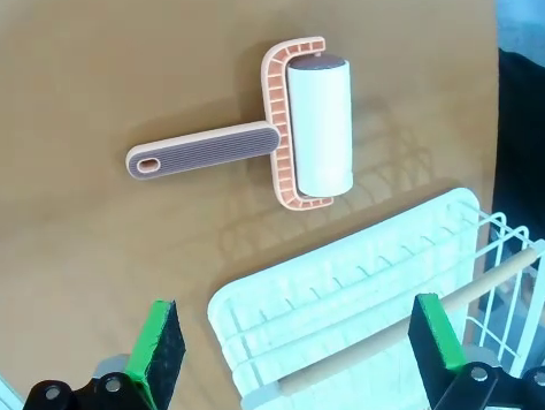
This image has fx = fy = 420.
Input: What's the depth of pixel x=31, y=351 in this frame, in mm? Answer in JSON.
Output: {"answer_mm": 339}
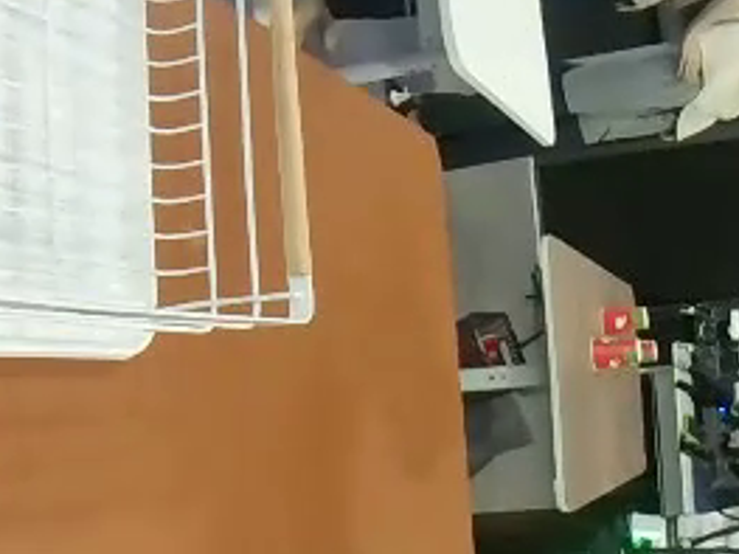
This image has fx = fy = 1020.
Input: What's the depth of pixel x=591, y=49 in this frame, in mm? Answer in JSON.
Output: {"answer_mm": 3664}
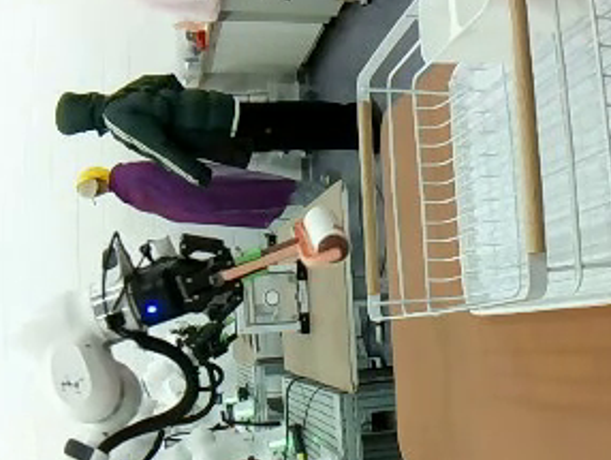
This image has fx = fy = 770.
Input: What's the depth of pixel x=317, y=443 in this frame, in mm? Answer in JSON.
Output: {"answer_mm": 2411}
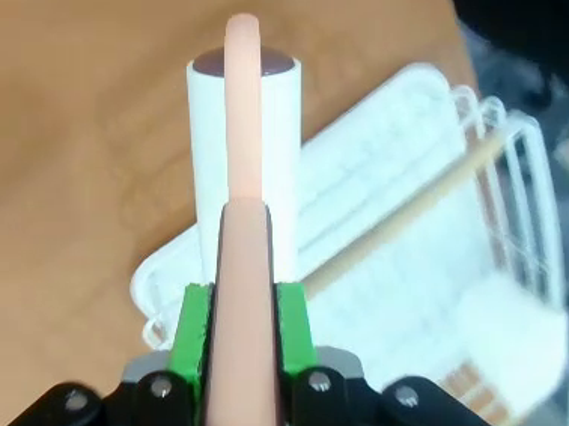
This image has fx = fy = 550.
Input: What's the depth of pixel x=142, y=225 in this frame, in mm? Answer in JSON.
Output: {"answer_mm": 405}
